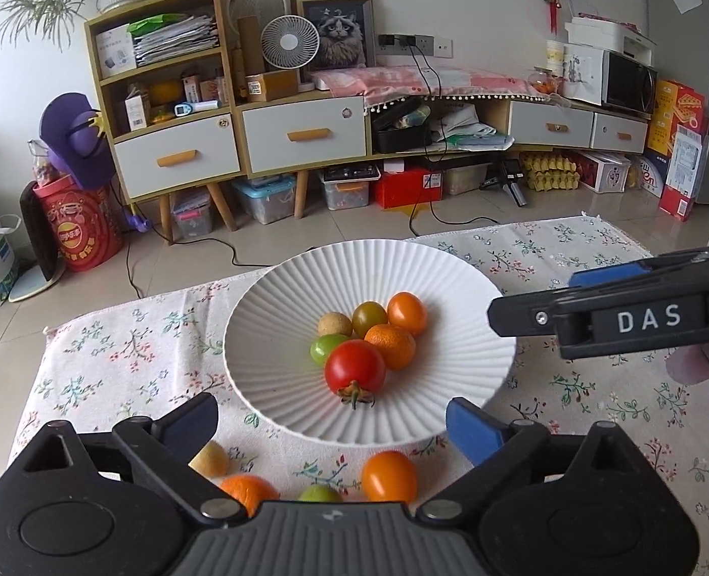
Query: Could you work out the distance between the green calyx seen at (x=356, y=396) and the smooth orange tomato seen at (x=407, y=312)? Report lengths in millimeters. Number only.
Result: 85
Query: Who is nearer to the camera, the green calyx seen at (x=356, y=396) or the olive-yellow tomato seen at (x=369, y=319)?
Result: green calyx
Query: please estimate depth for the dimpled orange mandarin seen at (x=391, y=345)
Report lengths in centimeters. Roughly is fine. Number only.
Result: 25
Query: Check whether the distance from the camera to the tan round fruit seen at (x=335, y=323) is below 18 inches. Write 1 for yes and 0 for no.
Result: 1
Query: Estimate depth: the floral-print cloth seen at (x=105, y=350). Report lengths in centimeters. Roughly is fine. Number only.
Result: 31
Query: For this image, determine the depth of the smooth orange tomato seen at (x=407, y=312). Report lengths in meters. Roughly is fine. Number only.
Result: 0.28
